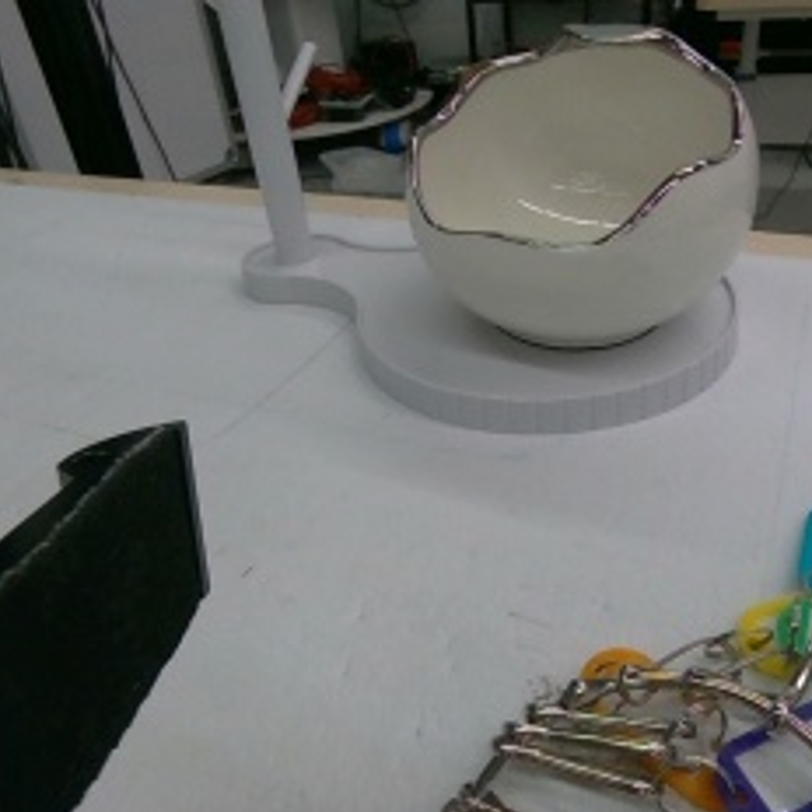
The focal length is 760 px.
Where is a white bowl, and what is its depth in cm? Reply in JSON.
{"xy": [586, 155], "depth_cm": 33.3}
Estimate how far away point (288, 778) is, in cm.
18.1
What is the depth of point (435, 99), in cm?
305.6
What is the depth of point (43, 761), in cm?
6.3
